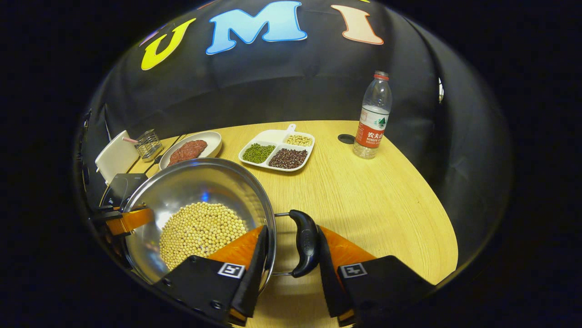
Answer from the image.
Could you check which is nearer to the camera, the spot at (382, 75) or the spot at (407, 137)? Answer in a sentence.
The spot at (382, 75) is closer to the camera.

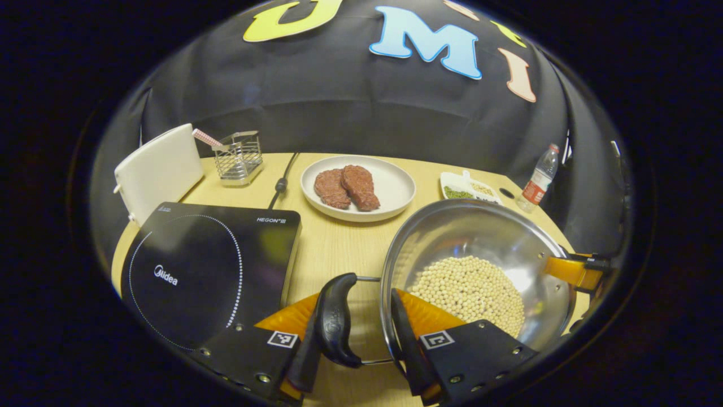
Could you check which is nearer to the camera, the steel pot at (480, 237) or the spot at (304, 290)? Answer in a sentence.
The spot at (304, 290) is closer to the camera.

